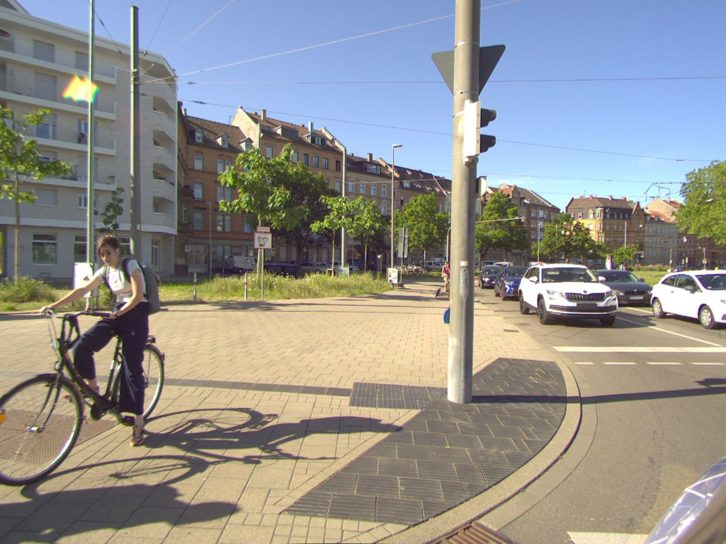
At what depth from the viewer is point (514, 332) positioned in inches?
408

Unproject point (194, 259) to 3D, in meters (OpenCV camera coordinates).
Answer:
(-21.37, -1.48, 55.84)

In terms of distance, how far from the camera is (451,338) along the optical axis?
908cm

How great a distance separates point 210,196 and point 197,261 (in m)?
8.94

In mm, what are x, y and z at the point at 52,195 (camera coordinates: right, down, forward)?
(-23507, -5607, 32765)

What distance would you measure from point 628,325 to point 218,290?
1437 centimetres

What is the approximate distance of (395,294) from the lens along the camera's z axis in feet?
68.0

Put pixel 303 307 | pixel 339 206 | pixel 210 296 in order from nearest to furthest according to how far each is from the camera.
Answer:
pixel 303 307, pixel 210 296, pixel 339 206

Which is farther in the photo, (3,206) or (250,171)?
(3,206)

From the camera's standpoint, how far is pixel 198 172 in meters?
55.6

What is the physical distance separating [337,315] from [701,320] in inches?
396

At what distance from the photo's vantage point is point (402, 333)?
368 inches

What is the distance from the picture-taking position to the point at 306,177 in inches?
1801

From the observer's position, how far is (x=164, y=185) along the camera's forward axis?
3844 cm

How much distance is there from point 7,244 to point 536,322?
35.7 metres

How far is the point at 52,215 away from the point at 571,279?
1398 inches

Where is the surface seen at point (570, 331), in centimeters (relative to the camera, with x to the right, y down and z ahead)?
(492, 136, 1105)

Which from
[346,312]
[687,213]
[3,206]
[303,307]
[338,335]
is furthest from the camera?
[687,213]

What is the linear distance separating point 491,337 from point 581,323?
14.1ft

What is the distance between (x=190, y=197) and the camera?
48.0 m

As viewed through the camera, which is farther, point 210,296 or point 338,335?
point 210,296

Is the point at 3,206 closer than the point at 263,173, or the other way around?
the point at 263,173

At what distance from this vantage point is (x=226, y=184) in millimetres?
18904
